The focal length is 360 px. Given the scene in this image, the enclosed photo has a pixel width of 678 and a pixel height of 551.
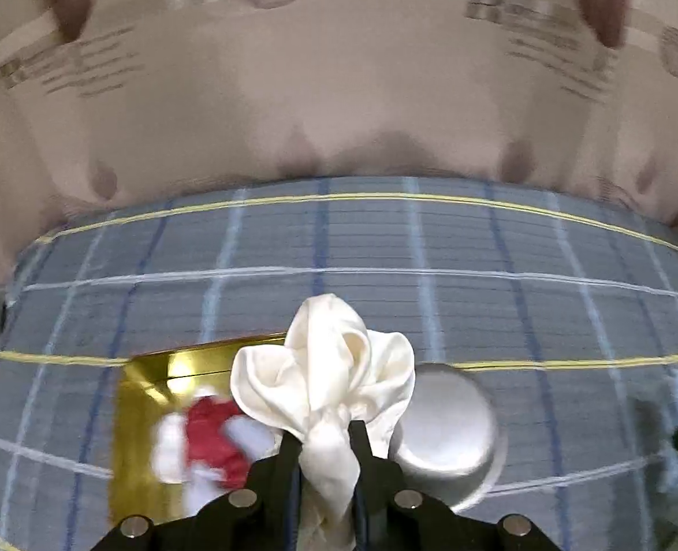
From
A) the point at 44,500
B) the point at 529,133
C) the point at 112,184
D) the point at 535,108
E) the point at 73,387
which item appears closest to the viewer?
the point at 44,500

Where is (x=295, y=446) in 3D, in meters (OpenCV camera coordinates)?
(-0.012, 0.048, 0.090)

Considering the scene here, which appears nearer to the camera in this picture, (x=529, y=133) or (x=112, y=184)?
(x=529, y=133)

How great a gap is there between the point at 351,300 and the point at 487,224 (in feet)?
0.672

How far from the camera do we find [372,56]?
1.068ft

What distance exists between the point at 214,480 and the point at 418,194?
14.83 inches

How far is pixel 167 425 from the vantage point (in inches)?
8.58

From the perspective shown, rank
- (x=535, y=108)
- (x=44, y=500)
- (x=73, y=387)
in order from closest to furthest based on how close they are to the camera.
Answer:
(x=44, y=500) → (x=73, y=387) → (x=535, y=108)

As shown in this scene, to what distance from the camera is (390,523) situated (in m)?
0.066

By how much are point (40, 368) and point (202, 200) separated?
29.5 cm

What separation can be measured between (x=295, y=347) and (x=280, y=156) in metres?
0.352

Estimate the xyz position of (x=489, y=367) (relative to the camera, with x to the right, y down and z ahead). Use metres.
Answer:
(0.136, 0.078, 0.290)

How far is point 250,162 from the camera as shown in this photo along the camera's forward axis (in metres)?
0.416

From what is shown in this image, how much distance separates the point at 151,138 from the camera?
1.241 feet

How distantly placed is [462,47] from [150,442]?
1.612ft

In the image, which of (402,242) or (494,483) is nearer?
(494,483)

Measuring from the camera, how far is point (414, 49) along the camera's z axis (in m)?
0.319

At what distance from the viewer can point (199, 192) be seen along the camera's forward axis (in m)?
0.450

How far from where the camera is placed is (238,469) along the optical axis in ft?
0.543

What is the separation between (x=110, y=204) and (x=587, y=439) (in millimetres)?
662

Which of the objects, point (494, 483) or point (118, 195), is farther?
point (118, 195)

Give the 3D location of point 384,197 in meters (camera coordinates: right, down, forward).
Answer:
(0.055, -0.095, 0.423)

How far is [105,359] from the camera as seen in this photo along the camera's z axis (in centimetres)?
29.4
